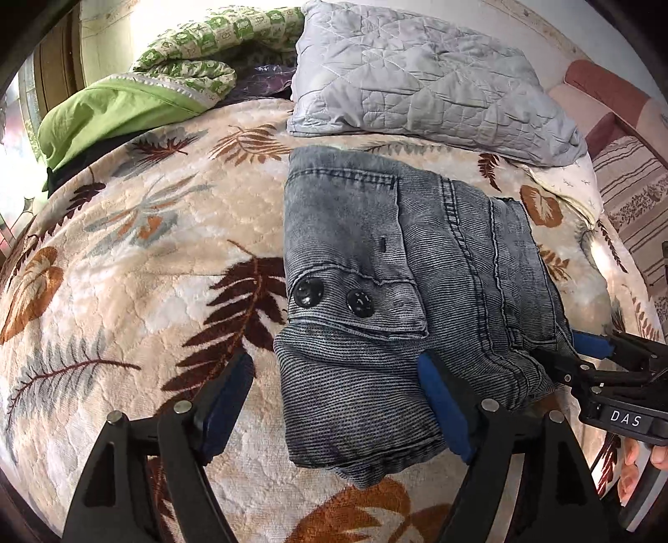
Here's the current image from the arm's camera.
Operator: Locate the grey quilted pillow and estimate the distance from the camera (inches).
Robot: (422, 75), 11 inches
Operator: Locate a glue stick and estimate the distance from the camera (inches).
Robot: This image doesn't seem to have a glue stick in it.
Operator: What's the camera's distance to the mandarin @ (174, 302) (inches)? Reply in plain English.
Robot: I can't tell, because I don't see any mandarin.
